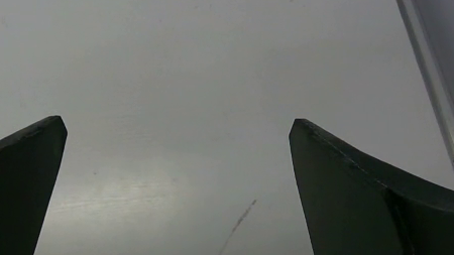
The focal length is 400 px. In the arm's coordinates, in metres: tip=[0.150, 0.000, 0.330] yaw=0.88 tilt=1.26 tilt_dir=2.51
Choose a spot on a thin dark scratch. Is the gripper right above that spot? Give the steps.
Thin dark scratch: pixel (237, 225)
Going straight down, the gripper lands at: (238, 199)
Offset right in the image ≈ -0.003 m
Offset up in the image ≈ -0.028 m
Image right, in the arm's axes = (cos(yaw), sin(yaw)) = (cos(0.88), sin(0.88)) = (0.637, 0.771)
Image up, in the arm's axes = (-sin(yaw), cos(yaw)) = (-0.771, 0.637)
Move = offset right × image right + offset up × image up = -0.003 × (0.637, 0.771) + (-0.028) × (-0.771, 0.637) = (0.020, -0.020) m
Target = tip + move = (0.150, 0.000) + (0.020, -0.020) = (0.170, -0.020) m
Length of the move = √(0.020² + (-0.020)²) = 0.028 m
Lined up (within 0.02 m)? 0.028 ≥ 0.02, so no
